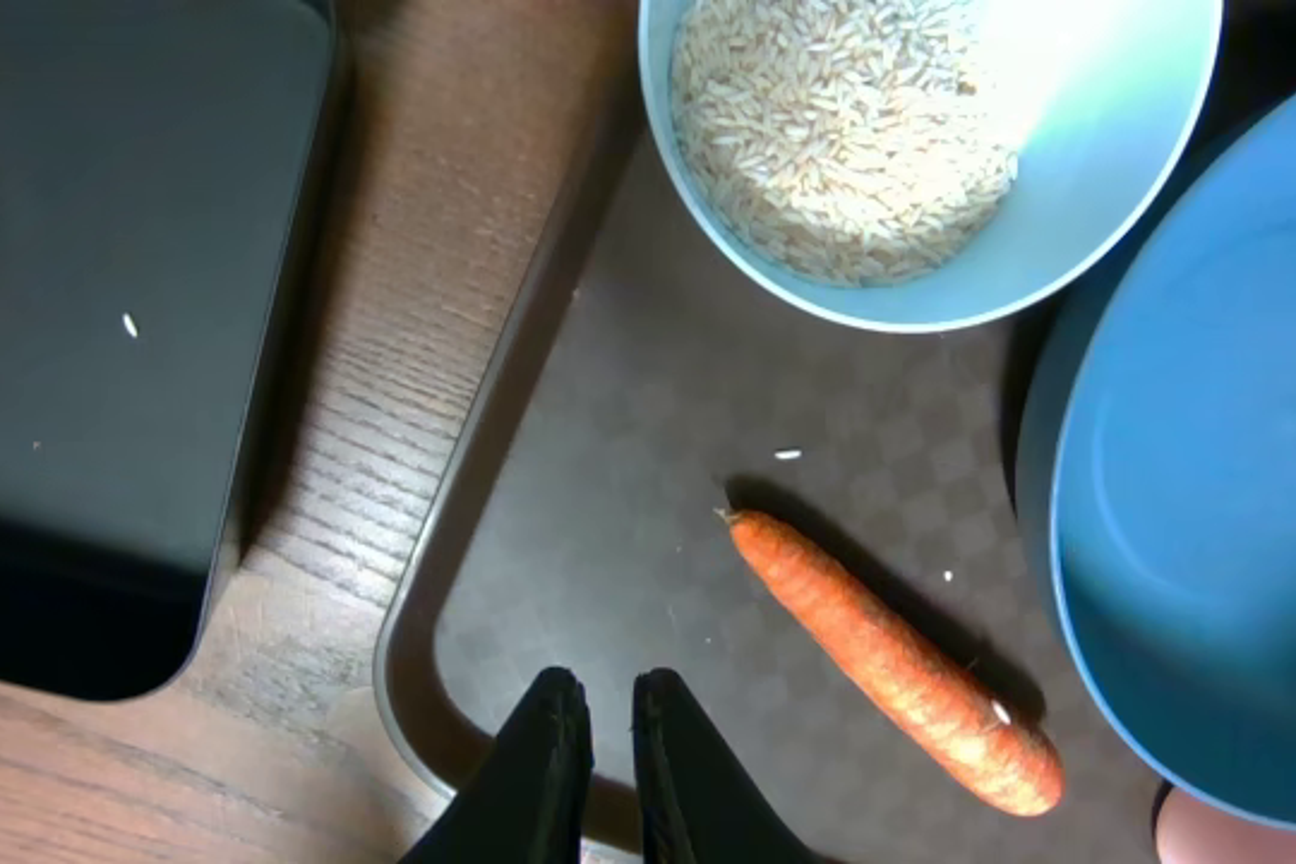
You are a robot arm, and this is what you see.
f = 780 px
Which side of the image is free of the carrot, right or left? left
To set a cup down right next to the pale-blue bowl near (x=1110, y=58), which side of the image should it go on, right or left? right
